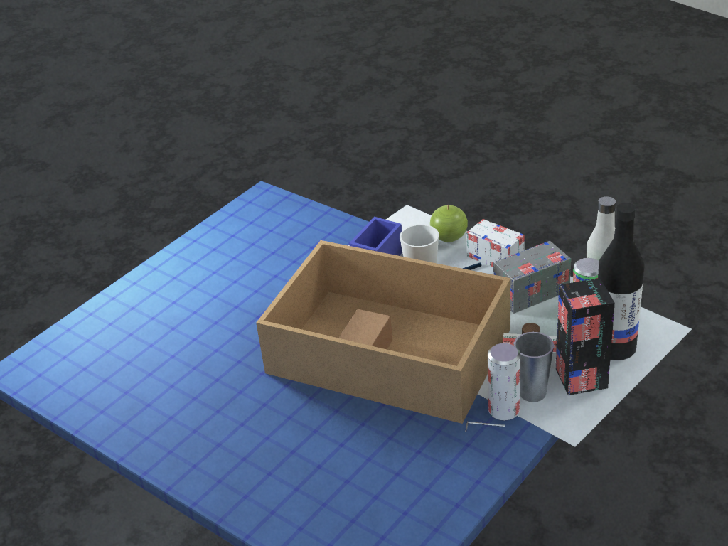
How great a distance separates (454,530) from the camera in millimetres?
1663

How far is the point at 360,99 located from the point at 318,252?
214.9 cm

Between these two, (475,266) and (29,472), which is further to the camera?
(29,472)

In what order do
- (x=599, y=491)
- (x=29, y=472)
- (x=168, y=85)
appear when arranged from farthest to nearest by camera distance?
(x=168, y=85) → (x=29, y=472) → (x=599, y=491)

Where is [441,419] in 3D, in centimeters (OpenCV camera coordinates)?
(13.1, 24.9, 185.5)

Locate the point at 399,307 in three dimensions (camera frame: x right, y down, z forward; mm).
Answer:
(68, 66, 2097)

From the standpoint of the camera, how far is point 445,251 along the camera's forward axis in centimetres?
223.6

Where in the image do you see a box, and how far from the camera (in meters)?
[493, 242], 2.143 meters

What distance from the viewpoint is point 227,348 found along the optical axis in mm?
2045

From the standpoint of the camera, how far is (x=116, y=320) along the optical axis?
2.139 meters

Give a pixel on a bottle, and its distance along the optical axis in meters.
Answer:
[623, 283], 1.831 meters

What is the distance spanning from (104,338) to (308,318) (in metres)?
0.395

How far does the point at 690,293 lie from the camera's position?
3.068 metres

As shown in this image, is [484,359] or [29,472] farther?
[29,472]

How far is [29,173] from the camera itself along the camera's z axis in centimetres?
388.5

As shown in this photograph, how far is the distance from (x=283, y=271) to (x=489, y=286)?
0.467 metres

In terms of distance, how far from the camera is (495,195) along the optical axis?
3539mm

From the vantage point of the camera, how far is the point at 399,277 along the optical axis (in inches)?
80.75

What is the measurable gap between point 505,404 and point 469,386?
6.8 centimetres
